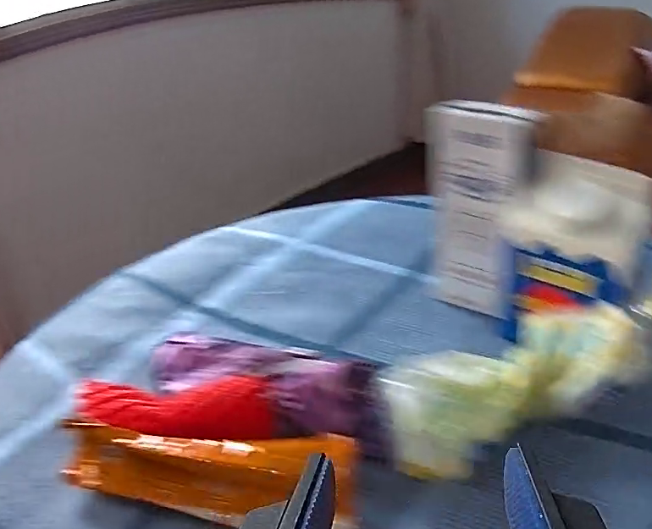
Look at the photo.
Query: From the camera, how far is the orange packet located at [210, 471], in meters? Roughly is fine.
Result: About 0.21 m
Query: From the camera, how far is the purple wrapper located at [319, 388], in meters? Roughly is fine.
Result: About 0.23 m
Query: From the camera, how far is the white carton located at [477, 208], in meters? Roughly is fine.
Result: About 0.30 m
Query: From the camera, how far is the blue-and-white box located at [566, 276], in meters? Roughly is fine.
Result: About 0.26 m
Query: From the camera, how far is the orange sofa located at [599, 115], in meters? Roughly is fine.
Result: About 0.97 m
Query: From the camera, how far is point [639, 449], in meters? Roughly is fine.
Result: About 0.21 m
